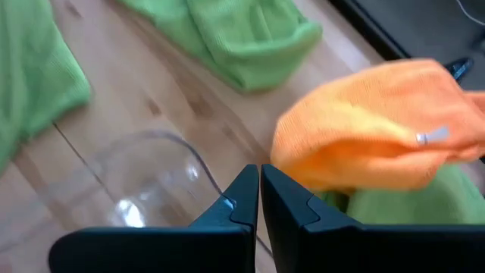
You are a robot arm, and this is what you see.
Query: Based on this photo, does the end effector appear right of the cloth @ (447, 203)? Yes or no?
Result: No.
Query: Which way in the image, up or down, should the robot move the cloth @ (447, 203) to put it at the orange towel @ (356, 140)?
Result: Up.
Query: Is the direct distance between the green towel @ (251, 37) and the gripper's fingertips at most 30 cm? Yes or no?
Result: Yes.
